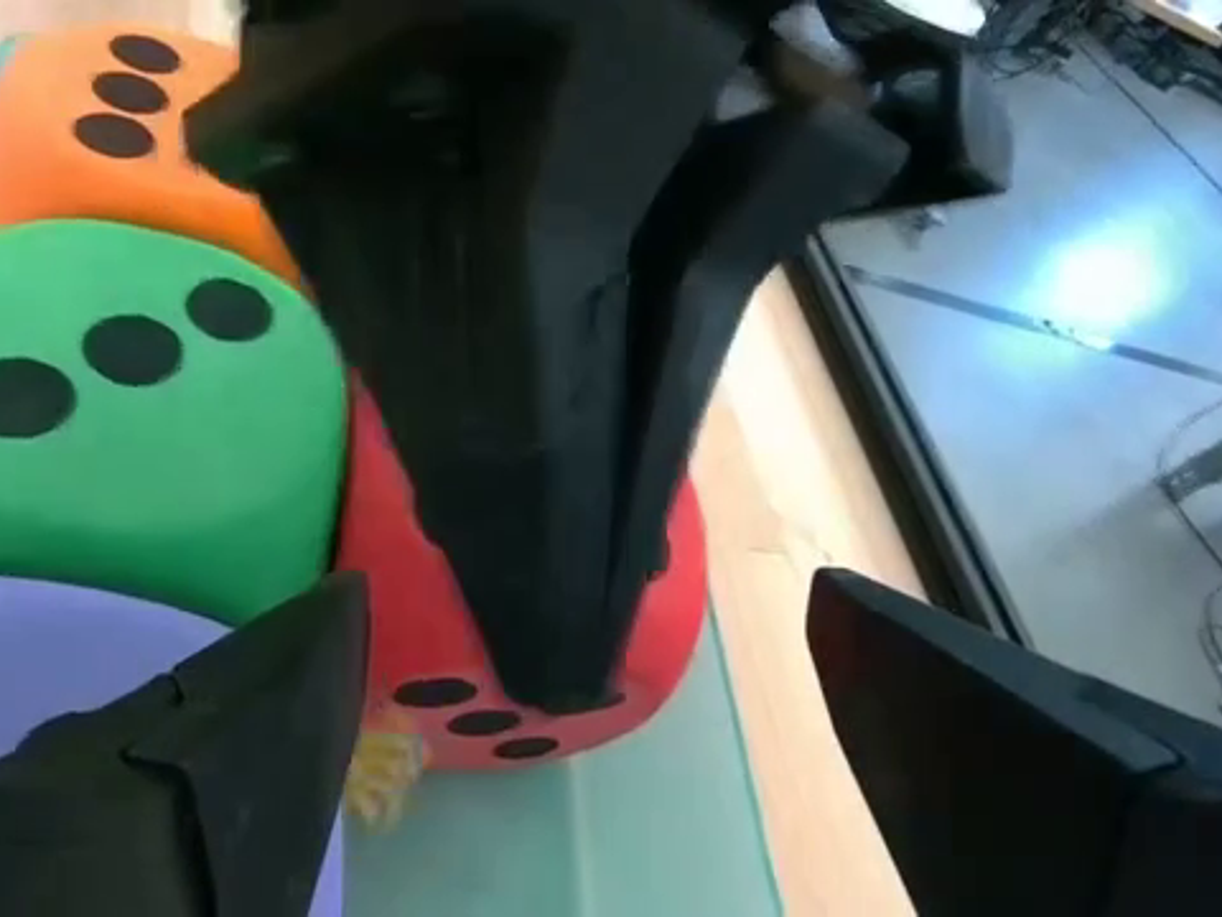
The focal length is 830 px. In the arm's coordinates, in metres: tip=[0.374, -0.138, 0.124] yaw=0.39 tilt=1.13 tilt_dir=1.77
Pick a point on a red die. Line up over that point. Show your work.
Red die: pixel (434, 683)
Going straight down, the gripper lands at: (589, 608)
Offset right in the image ≈ -0.005 m
Offset up in the image ≈ 0.015 m (as if seen from straight overhead; perspective puts the point's pixel below the landing spot)
Image right, in the arm's axes = (cos(yaw), sin(yaw)) = (cos(0.39), sin(0.39)) = (0.925, 0.380)
Image up, in the arm's axes = (-sin(yaw), cos(yaw)) = (-0.380, 0.925)
Move = offset right · image right + offset up · image up = -0.005 · (0.925, 0.380) + 0.015 · (-0.380, 0.925) = (-0.010, 0.012) m
Goal = tip + move = (0.374, -0.138) + (-0.010, 0.012) = (0.364, -0.126) m
Distance to move = √((-0.010)² + 0.012²) = 0.016 m
Already lined up (within 0.02 m)? 0.016 < 0.02, so yes
